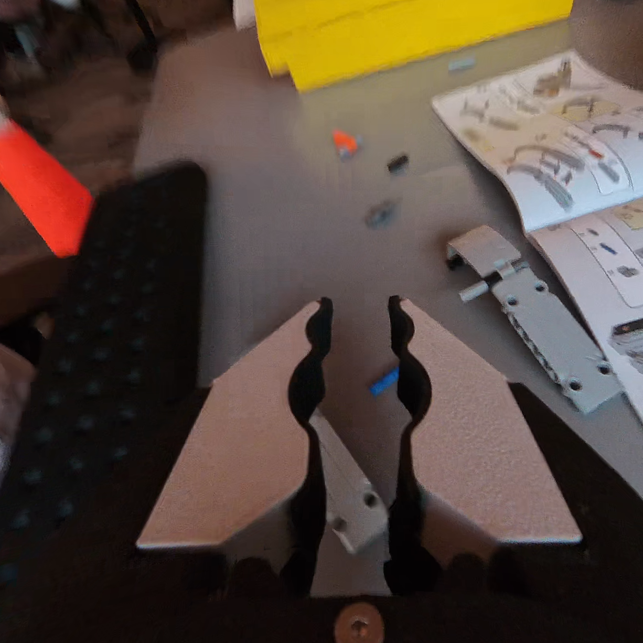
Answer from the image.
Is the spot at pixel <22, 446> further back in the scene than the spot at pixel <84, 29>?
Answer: no
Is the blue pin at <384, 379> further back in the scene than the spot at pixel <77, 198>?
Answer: no
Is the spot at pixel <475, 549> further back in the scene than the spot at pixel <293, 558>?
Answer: no
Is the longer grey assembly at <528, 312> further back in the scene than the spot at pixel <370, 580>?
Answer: yes
